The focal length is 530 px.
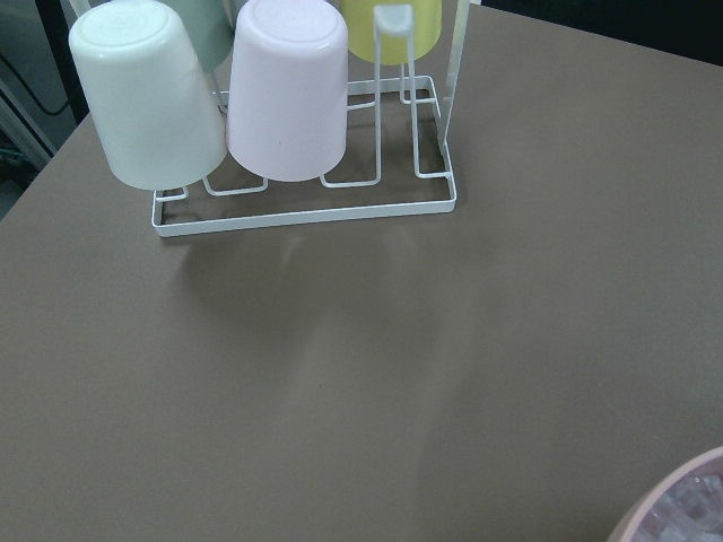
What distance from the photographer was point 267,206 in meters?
0.41

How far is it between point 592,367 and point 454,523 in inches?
5.34

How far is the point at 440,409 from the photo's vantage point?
0.34m

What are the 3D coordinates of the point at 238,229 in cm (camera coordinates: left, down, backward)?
(9.4, -3.4, -39.9)

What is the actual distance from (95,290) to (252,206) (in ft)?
0.42

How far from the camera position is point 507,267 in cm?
38.2

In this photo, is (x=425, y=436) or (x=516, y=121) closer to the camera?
(x=425, y=436)

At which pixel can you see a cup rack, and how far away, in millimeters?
(306, 203), 408 millimeters

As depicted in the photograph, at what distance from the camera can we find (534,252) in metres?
0.39

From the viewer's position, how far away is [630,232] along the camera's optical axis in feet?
1.29

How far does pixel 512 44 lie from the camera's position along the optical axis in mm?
486

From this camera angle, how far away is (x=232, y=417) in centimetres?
33.6

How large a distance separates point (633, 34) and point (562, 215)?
10.13 inches

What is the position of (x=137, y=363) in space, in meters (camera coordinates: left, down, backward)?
(0.151, 0.060, -0.353)

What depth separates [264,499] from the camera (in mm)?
314

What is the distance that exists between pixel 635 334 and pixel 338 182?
24.2 centimetres

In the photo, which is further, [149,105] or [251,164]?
[251,164]

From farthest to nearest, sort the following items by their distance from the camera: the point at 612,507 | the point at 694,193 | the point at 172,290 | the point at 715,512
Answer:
the point at 694,193 > the point at 172,290 > the point at 612,507 > the point at 715,512
